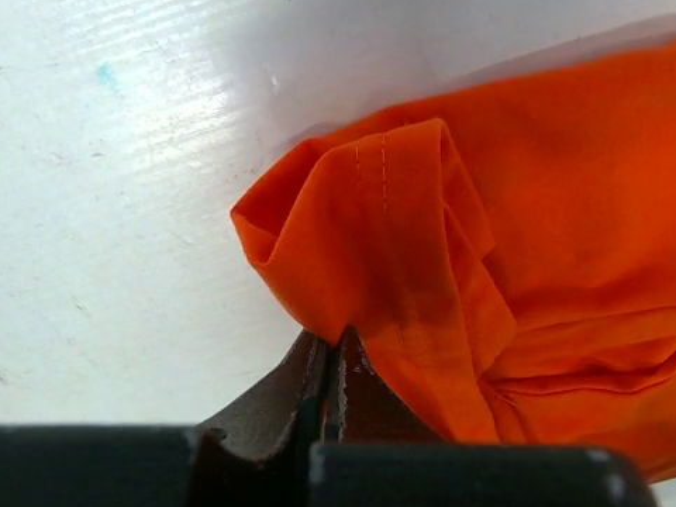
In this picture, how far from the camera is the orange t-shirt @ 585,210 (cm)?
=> 16.1 centimeters
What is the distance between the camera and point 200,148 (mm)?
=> 148 millimeters
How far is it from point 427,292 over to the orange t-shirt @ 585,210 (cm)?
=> 5.9 centimeters
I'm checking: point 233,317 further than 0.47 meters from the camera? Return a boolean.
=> false
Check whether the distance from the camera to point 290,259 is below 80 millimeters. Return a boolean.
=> false
